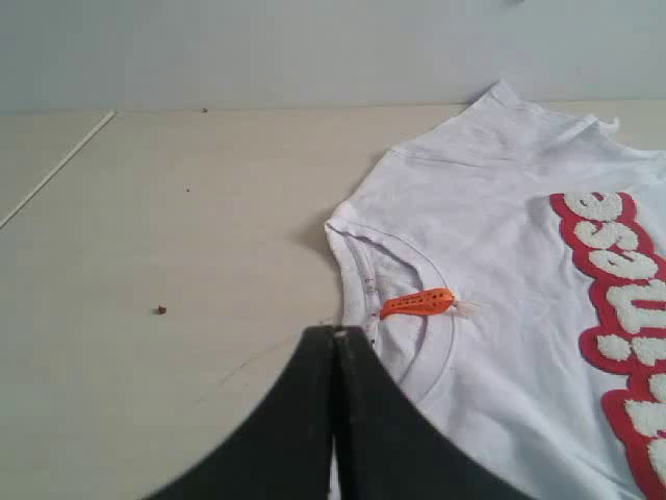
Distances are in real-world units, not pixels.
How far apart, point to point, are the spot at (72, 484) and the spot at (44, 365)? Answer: 9.9 centimetres
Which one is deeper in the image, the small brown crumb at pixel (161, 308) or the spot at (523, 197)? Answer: The spot at (523, 197)
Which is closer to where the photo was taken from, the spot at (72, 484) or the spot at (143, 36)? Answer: The spot at (72, 484)
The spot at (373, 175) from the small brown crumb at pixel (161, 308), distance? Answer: 25.0 centimetres
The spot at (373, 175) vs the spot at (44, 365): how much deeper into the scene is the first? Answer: 18.0 centimetres
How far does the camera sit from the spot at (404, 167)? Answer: 54.0 centimetres
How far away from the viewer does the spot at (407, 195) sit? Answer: 49.3 centimetres
